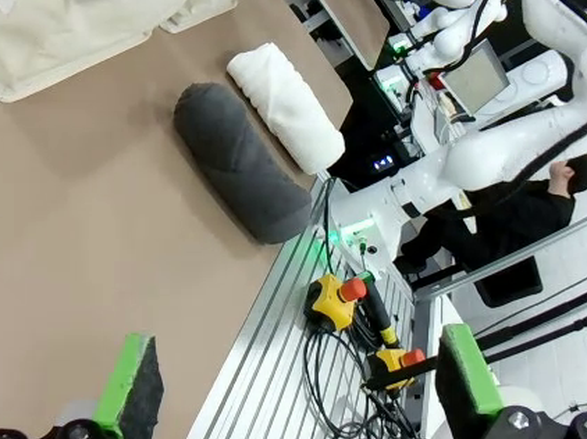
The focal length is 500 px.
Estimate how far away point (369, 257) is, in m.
1.118
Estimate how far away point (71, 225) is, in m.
0.396
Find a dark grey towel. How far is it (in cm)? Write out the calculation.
Pixel: (271, 207)
Edge pixels: (188, 89), (294, 237)
Apparent size = √((294 - 188)² + (237 - 89)²) = 182 px
True size ≈ 21.0 cm
Depth = focal length · true size / apparent size = 500 · 21.0 / 182 = 57.7 cm
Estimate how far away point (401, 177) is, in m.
1.076
